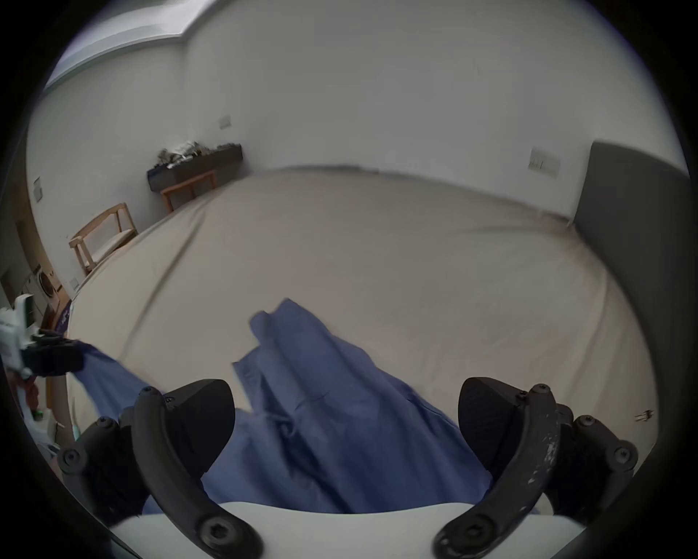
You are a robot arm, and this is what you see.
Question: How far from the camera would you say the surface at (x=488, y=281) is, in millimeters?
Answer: 299 millimeters

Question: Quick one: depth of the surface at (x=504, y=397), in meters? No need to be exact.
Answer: 0.05 meters

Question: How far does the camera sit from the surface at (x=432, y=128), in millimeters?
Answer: 755 millimeters

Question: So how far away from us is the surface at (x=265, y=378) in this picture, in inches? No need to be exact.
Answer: 8 inches

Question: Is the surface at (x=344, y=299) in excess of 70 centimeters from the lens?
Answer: no

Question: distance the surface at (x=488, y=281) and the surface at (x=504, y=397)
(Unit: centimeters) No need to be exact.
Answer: 31 centimeters

